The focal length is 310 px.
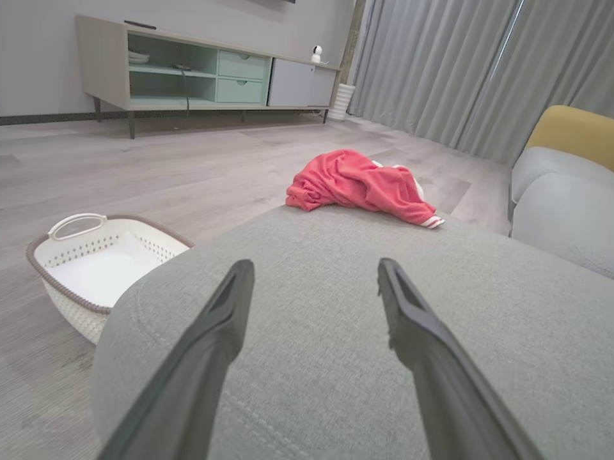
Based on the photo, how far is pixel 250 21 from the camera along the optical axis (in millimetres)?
2288

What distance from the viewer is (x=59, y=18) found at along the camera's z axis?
1.447m

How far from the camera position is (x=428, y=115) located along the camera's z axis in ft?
11.791

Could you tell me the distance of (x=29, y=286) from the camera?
679mm

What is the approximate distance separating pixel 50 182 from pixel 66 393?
2.879ft

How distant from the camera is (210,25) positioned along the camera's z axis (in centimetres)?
205.9

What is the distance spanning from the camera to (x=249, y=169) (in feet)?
5.190

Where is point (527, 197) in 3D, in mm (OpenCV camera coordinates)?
(949, -140, 1308)

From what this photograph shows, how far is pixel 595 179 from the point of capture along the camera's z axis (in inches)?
54.05

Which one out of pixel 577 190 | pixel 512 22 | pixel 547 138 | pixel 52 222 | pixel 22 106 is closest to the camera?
pixel 52 222

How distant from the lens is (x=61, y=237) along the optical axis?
63.8 cm

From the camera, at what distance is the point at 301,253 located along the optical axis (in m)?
0.331

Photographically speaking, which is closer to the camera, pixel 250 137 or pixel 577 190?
pixel 577 190

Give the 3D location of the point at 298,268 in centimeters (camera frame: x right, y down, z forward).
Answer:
(-0.8, 3.8, 30.8)

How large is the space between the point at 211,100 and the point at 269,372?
1996 mm

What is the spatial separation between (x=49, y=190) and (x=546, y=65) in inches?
155.44

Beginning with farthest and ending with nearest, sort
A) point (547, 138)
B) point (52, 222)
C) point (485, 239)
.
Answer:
point (547, 138), point (52, 222), point (485, 239)

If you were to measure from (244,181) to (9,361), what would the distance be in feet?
3.436

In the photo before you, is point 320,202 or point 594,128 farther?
point 594,128

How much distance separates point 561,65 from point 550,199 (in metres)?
2.809

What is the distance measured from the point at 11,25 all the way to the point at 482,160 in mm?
3637

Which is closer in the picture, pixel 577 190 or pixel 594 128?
pixel 577 190

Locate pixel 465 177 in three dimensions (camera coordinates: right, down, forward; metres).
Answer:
(1.226, -0.404, 2.390)
